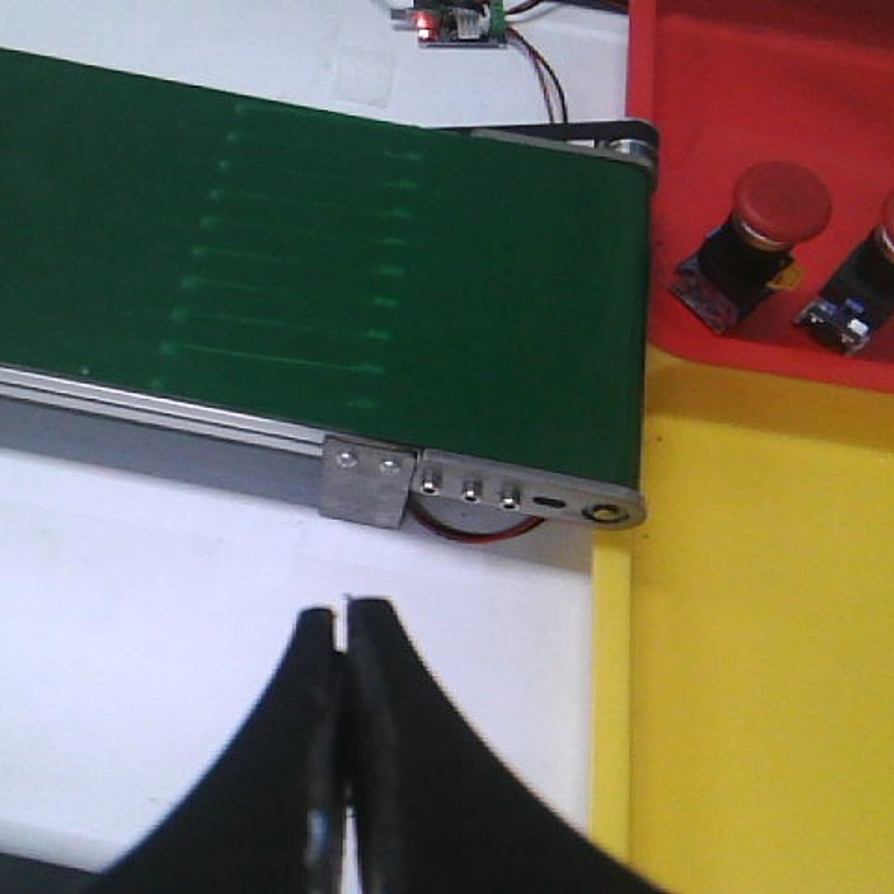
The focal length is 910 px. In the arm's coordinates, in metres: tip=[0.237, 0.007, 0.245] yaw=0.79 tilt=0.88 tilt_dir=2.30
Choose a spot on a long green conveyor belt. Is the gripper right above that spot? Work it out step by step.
Long green conveyor belt: pixel (213, 261)
Where the gripper would land: (315, 852)
Error right in the picture ≈ -0.040 m
Error up in the picture ≈ 0.197 m
Picture right, in the arm's axes = (cos(yaw), sin(yaw)) = (cos(0.79), sin(0.79)) = (0.704, 0.710)
Picture up, in the arm's axes = (-sin(yaw), cos(yaw)) = (-0.710, 0.704)
Move = error right * picture right + error up * picture up = -0.040 * (0.704, 0.710) + 0.197 * (-0.710, 0.704) = (-0.168, 0.110) m
Target = tip + move = (0.237, 0.007) + (-0.168, 0.110) = (0.069, 0.117) m
Length of the move = sqrt((-0.168)^2 + 0.110^2) = 0.201 m
Lined up (within 0.02 m)? 0.201 >= 0.02, so no
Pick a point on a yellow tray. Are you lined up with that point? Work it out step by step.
Yellow tray: pixel (766, 634)
Where the gripper would land: (315, 852)
Error right in the picture ≈ 0.178 m
Error up in the picture ≈ 0.076 m
Picture right, in the arm's axes = (cos(yaw), sin(yaw)) = (cos(0.79), sin(0.79)) = (0.704, 0.710)
Picture up, in the arm's axes = (-sin(yaw), cos(yaw)) = (-0.710, 0.704)
Move = error right * picture right + error up * picture up = 0.178 * (0.704, 0.710) + 0.076 * (-0.710, 0.704) = (0.071, 0.180) m
Target = tip + move = (0.237, 0.007) + (0.071, 0.180) = (0.308, 0.187) m
Length of the move = sqrt(0.071^2 + 0.180^2) = 0.193 m
Lined up (within 0.02 m)? 0.193 >= 0.02, so no
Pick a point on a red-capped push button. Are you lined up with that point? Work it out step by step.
Red-capped push button: pixel (779, 196)
Where the gripper would land: (315, 852)
Error right in the picture ≈ 0.181 m
Error up in the picture ≈ 0.225 m
Picture right, in the arm's axes = (cos(yaw), sin(yaw)) = (cos(0.79), sin(0.79)) = (0.704, 0.710)
Picture up, in the arm's axes = (-sin(yaw), cos(yaw)) = (-0.710, 0.704)
Move = error right * picture right + error up * picture up = 0.181 * (0.704, 0.710) + 0.225 * (-0.710, 0.704) = (-0.032, 0.287) m
Target = tip + move = (0.237, 0.007) + (-0.032, 0.287) = (0.205, 0.294) m
Length of the move = sqrt((-0.032)^2 + 0.287^2) = 0.289 m
Lined up (within 0.02 m)? 0.289 >= 0.02, so no
